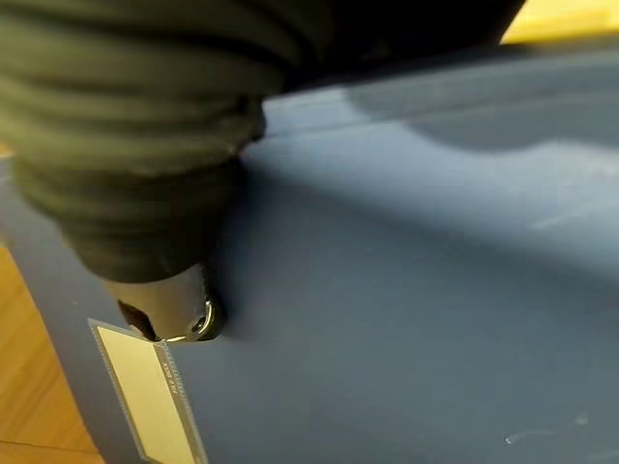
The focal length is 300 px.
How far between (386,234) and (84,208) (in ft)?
0.196

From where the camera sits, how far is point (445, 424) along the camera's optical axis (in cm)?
7.5

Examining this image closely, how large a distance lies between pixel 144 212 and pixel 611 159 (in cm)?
7.9

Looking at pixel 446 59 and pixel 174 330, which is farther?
pixel 174 330

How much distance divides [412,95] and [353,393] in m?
0.073

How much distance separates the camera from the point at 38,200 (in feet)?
0.206

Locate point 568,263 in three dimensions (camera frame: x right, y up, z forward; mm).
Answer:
(46, -3, 51)

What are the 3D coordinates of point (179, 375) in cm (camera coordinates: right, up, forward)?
(-4.2, -4.8, 11.4)

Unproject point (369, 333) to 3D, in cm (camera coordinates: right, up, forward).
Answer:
(1.9, -2.2, 7.5)

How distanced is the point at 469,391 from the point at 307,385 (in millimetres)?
42

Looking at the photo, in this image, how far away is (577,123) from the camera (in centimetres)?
4.4

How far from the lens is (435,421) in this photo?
0.076 m

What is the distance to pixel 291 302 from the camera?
0.081m

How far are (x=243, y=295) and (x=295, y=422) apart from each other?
0.162ft

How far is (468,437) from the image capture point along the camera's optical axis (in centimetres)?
7.4

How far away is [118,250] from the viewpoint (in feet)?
0.221

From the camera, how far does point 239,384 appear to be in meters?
0.103

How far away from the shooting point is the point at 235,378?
0.337ft
